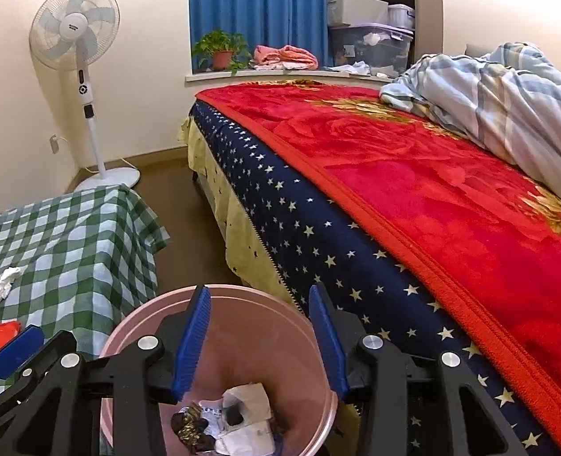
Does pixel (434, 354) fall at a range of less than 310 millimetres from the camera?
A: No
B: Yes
B
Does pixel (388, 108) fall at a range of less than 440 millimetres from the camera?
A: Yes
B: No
B
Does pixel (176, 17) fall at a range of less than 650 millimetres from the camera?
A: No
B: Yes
A
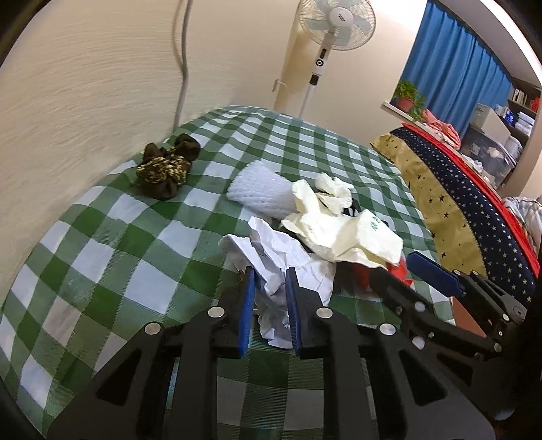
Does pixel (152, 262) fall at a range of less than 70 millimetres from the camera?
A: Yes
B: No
B
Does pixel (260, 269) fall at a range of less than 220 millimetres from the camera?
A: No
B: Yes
B
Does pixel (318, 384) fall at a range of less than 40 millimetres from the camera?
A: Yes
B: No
B
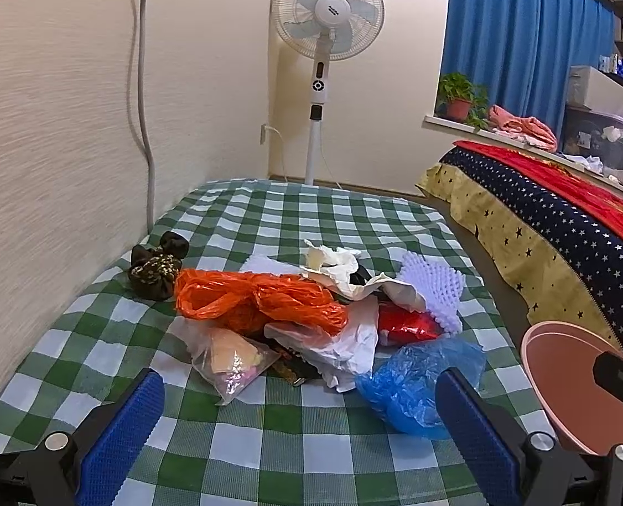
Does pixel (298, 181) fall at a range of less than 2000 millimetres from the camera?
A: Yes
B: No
A
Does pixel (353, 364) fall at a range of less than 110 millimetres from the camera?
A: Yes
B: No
B
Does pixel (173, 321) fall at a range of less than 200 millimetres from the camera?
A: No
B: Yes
A
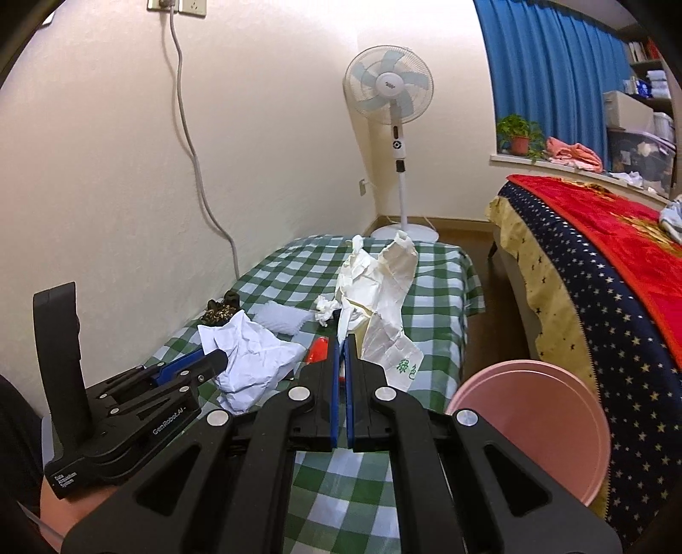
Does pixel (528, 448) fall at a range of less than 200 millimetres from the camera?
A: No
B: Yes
A
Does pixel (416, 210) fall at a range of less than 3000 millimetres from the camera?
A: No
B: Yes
B
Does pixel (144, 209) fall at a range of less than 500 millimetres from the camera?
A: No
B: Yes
B
